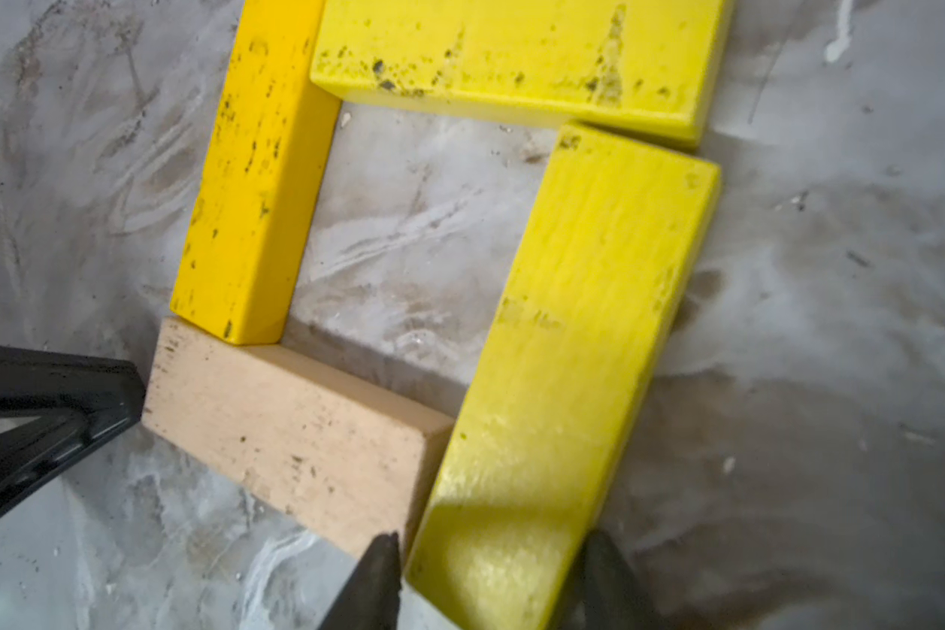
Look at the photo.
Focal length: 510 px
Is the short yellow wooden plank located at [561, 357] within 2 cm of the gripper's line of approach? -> No
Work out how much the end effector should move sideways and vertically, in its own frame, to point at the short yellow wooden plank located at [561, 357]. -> Right by 1.2 cm and up by 3.5 cm
